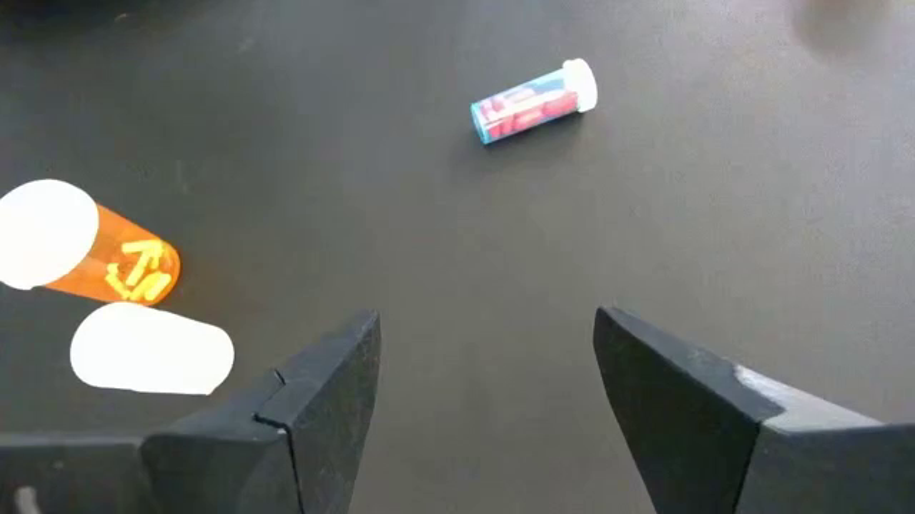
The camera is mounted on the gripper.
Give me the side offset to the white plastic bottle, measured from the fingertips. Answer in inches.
Left: 5.1 in
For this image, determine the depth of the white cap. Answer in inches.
7.4 in
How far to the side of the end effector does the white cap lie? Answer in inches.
Left: 7.1 in
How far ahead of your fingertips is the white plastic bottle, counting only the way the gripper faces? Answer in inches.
2.4 in
